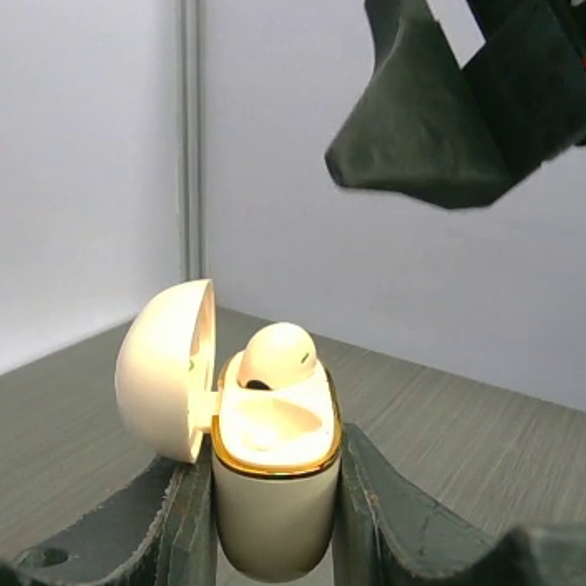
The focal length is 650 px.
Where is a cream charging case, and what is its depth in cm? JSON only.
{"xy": [276, 439], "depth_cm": 11.1}
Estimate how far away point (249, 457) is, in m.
0.106
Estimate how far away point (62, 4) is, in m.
0.746
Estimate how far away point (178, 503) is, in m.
0.095
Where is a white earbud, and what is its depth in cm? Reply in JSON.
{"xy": [279, 359], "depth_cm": 12.8}
